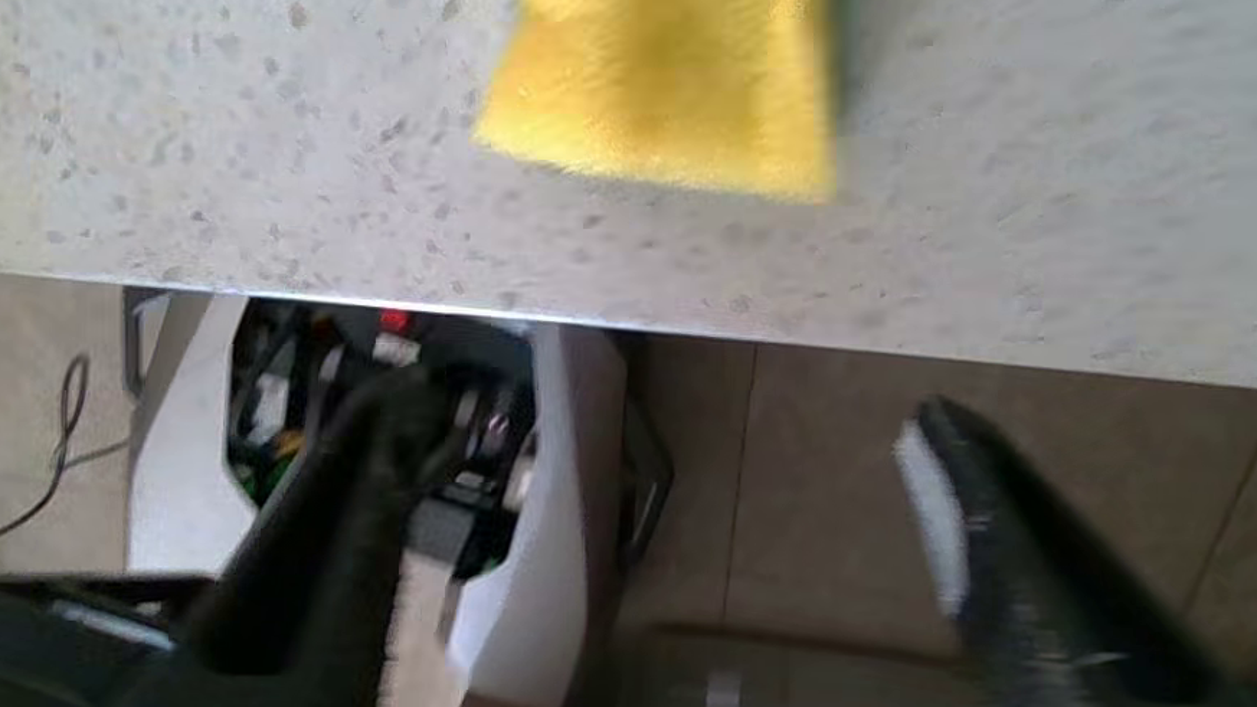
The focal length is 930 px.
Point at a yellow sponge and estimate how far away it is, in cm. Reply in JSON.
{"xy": [663, 78], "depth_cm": 14.3}
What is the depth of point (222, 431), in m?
1.140
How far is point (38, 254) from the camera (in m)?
0.206
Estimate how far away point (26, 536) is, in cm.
160.0
